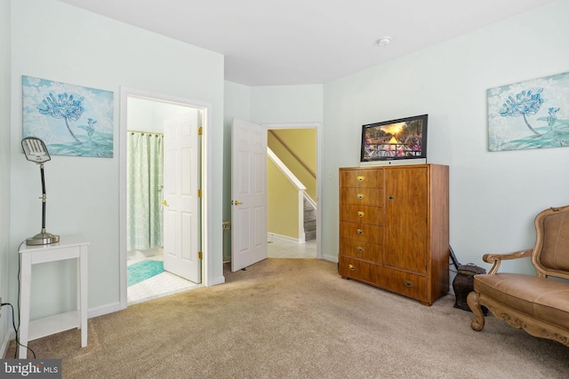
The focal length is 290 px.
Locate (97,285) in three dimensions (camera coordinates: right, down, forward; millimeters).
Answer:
(-1648, 846, 2557)

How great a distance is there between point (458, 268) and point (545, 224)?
31.1 inches

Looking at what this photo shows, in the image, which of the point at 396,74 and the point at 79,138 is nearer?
the point at 79,138

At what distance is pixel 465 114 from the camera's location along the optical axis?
116 inches

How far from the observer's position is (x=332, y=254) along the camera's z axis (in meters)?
4.36

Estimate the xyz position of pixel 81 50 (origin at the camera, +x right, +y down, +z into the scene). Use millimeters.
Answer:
(-1724, -1184, 2463)

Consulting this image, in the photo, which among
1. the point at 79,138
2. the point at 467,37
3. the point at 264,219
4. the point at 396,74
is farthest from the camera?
the point at 264,219

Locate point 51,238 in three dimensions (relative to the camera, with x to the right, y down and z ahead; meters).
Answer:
(-1.64, 0.34, 2.04)

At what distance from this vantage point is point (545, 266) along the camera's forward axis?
2270mm

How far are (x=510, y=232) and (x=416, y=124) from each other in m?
1.36

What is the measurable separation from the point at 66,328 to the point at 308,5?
309 centimetres

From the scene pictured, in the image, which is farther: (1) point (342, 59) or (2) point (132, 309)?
(1) point (342, 59)

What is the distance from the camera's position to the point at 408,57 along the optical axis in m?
3.41

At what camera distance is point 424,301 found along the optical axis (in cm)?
274

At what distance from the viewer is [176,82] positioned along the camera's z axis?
9.94 feet

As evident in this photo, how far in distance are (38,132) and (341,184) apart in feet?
9.61

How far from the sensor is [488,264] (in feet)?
9.29

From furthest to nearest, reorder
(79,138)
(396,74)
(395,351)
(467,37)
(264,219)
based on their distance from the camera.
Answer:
(264,219) > (396,74) > (467,37) > (79,138) > (395,351)

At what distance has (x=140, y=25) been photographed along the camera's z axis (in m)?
2.74

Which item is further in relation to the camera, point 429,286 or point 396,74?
point 396,74

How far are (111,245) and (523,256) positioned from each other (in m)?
3.51

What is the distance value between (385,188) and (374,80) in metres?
1.58

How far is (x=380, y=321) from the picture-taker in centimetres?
243
